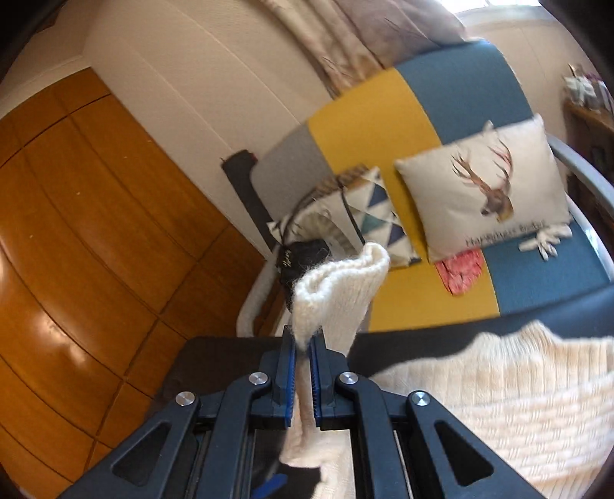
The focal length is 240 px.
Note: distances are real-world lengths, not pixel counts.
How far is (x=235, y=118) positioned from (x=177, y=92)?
1.408ft

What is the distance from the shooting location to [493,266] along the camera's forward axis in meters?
0.48

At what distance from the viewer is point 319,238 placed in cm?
78.5

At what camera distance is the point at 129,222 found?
99.0 centimetres

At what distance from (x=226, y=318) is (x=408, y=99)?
4.409 ft

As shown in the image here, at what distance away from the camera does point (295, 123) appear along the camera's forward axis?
915mm

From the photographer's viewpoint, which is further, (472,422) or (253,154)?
(253,154)

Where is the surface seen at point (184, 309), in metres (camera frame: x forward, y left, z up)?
(1.119, 0.618, -0.223)

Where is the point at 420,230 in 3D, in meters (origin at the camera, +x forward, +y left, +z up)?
(0.691, -0.382, 0.121)

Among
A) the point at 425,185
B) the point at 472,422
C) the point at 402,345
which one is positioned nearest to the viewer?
the point at 472,422

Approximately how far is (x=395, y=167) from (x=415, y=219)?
7.06 inches

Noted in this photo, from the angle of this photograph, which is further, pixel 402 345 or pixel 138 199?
pixel 138 199

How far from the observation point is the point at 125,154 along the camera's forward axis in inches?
39.59

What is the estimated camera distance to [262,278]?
0.93 m

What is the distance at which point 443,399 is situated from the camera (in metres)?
0.22

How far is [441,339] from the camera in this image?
1.017ft

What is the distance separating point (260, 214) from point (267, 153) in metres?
0.29

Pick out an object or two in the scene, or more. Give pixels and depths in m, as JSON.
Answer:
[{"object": "deer cushion", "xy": [480, 184], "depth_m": 0.446}, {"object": "triangle cushion", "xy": [380, 215], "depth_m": 0.650}, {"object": "sofa", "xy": [384, 115], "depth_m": 0.578}, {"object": "black bag", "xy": [303, 257], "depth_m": 0.746}]
